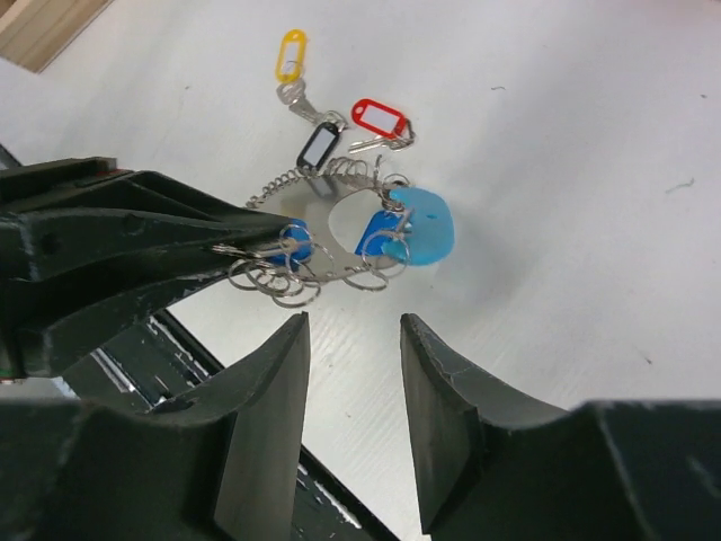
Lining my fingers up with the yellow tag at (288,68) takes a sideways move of six centimetres left.
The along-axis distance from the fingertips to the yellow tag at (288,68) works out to twenty-nine centimetres.
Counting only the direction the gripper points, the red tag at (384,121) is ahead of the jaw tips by twenty-two centimetres.
